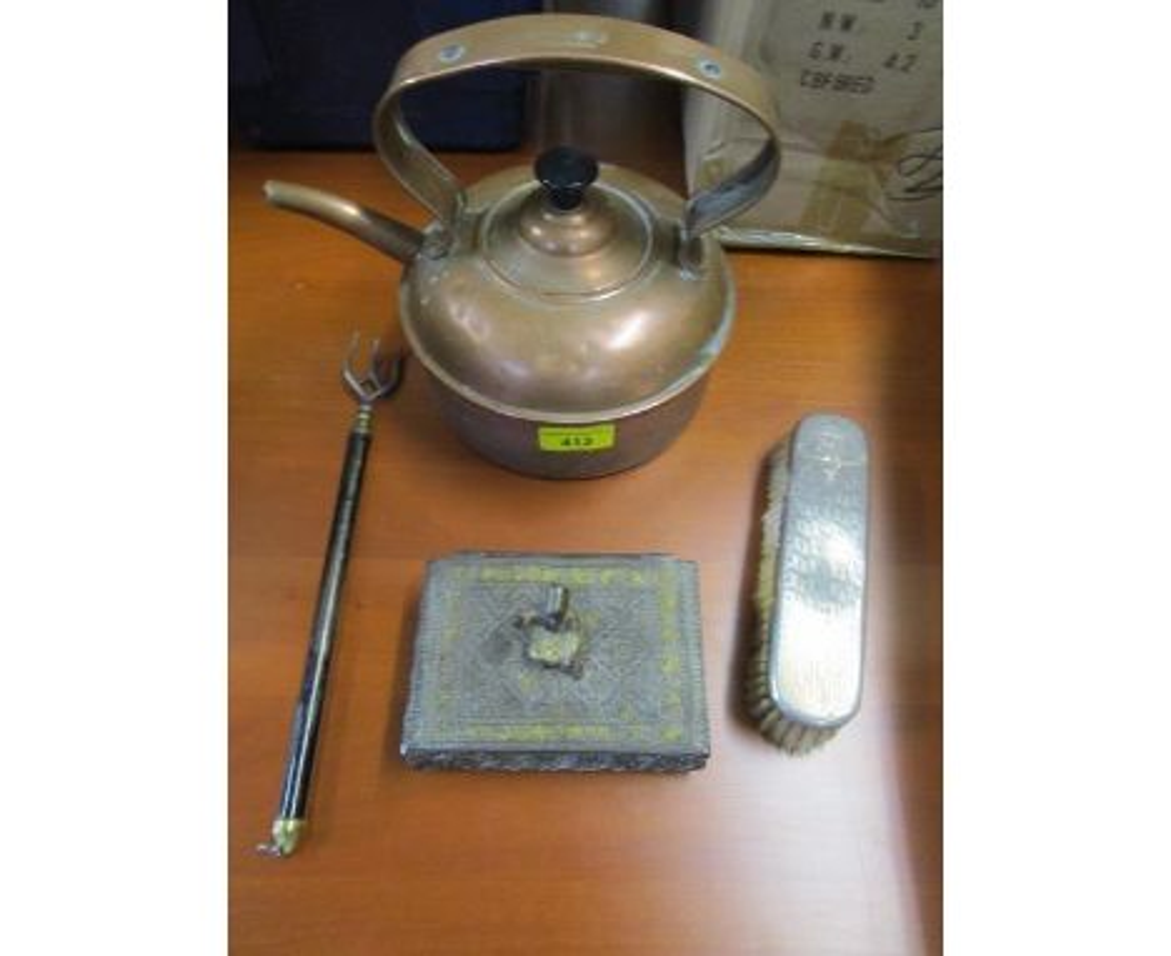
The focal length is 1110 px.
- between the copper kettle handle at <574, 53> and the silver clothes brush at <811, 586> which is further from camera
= silver clothes brush
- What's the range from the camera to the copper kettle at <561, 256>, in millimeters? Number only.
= 550
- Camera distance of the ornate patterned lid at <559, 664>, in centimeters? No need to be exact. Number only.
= 55
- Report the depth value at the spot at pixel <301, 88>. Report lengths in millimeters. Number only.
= 746
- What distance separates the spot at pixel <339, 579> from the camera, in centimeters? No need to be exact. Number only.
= 61
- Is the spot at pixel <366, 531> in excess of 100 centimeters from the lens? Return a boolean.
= false
